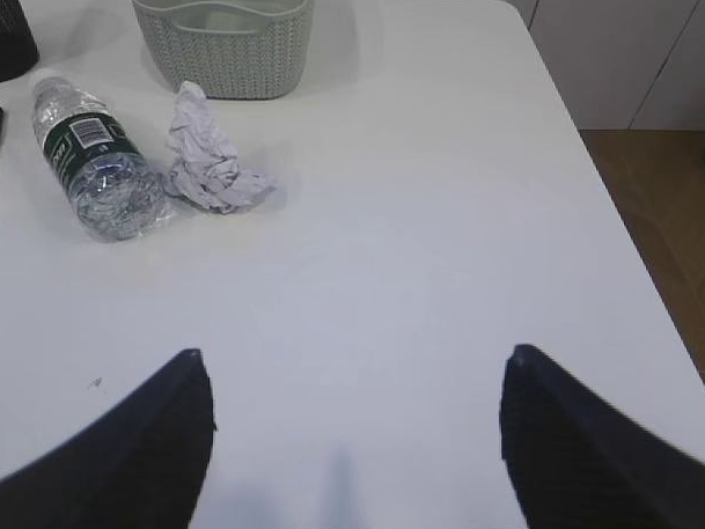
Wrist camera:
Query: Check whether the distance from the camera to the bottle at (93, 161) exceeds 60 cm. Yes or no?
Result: no
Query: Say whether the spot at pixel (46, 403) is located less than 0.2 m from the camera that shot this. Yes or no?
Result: no
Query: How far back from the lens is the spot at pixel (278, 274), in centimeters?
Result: 40.9 cm from the camera.
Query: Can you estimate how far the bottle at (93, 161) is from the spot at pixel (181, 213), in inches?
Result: ~2.9 in
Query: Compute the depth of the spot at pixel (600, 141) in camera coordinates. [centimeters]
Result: Roughly 157.9 cm from the viewpoint.
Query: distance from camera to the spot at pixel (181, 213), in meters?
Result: 0.440 m or so.
